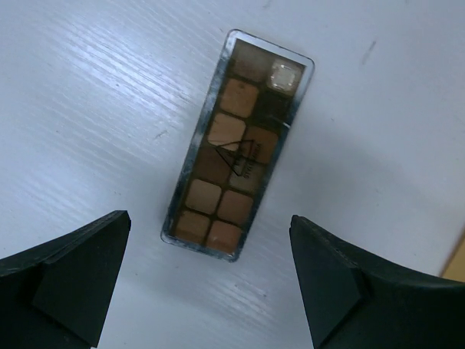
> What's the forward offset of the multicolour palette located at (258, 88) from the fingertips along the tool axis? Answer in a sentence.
Counting only the direction the gripper points, the multicolour palette is ahead of the jaw tips by 0.075 m.
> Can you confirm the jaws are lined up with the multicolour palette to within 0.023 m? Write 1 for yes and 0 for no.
0
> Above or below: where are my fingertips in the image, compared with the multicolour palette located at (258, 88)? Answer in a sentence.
In the image, the fingertips are below the multicolour palette located at (258, 88).
